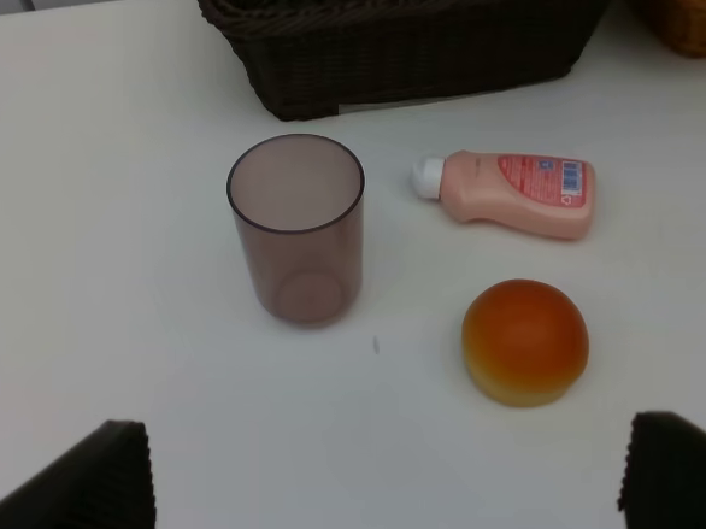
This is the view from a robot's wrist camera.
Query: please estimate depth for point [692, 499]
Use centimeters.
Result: 10.5 centimeters
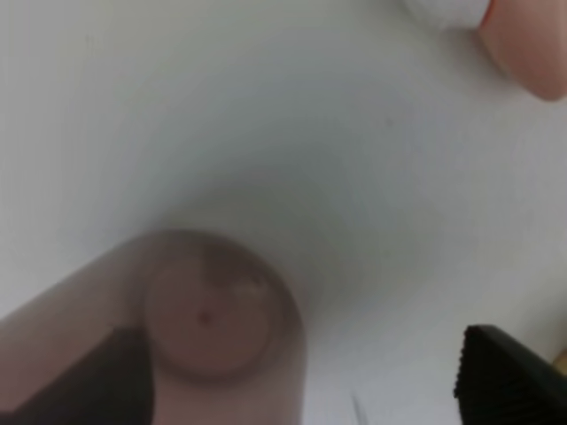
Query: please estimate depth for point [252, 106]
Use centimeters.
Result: 15.6 centimeters
